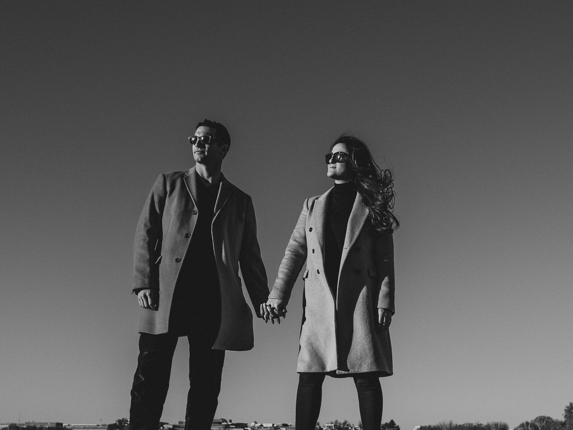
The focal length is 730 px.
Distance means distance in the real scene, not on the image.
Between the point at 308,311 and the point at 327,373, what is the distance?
441 mm

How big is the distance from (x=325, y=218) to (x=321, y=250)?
0.87ft

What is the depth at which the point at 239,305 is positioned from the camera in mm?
4898

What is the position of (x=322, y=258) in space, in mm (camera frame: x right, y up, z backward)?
(240, -290, -4831)

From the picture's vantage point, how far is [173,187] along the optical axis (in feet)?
16.8

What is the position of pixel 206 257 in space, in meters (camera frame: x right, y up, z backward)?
(-0.52, -0.29, -4.91)

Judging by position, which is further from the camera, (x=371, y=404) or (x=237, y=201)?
(x=237, y=201)

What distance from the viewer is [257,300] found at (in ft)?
17.0

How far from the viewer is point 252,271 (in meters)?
5.22

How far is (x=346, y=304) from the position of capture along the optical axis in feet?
15.3

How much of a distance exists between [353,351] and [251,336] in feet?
2.48

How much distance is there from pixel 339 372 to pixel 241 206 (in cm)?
145

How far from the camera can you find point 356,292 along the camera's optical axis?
470 cm

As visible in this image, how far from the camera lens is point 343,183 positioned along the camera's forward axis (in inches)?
207

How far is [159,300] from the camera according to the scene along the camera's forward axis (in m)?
4.73

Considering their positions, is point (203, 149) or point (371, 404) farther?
point (203, 149)

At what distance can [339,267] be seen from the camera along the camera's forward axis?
15.8 feet

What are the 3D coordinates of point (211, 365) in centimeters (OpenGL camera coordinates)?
(-48, -98, -479)

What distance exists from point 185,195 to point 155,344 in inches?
41.0

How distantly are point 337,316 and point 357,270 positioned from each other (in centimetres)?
35
